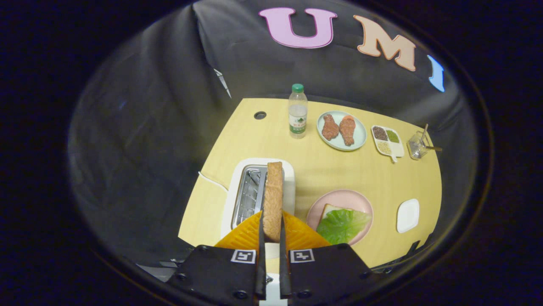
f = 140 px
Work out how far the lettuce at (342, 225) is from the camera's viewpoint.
30.3 centimeters

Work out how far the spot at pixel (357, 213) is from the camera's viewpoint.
31.4 centimeters

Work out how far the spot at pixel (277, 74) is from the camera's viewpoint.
62.5 centimeters

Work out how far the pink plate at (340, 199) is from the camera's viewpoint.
35.9 centimeters

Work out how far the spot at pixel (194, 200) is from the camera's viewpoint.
42.1 centimeters

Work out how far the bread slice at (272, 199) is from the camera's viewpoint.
12.3 centimeters

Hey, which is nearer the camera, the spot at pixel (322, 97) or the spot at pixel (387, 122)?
The spot at pixel (387, 122)

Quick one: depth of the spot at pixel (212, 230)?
35.7 centimeters

